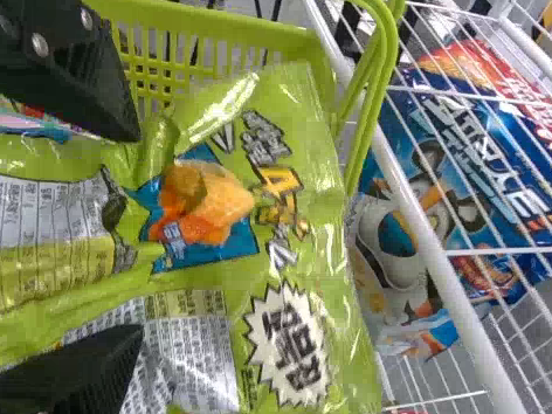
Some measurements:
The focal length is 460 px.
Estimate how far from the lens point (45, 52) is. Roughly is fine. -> 4 inches.
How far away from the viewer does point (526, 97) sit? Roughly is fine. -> 17 inches.
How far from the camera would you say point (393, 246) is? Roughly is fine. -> 18 inches.
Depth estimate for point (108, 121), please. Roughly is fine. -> 6 inches.
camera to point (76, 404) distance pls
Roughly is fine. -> 5 inches.
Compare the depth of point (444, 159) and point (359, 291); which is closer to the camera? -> Point (444, 159).
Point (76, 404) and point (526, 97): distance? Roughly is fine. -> 18 inches.
